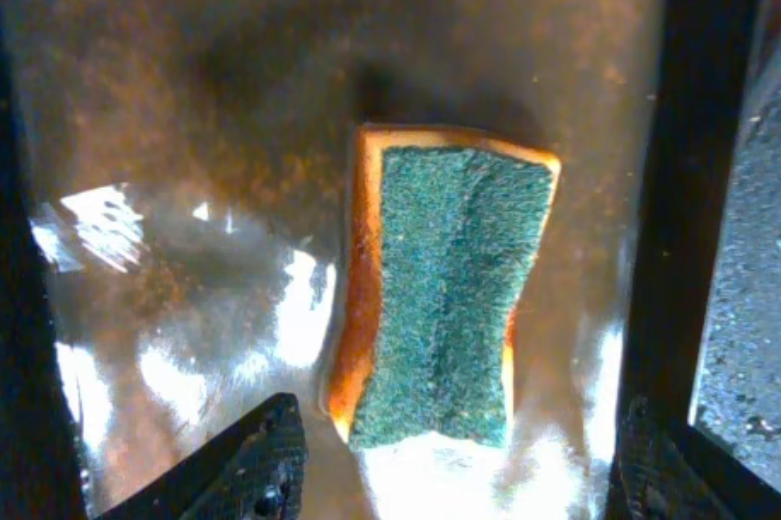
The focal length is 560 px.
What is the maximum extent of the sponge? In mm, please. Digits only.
84
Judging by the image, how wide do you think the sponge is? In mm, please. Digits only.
48
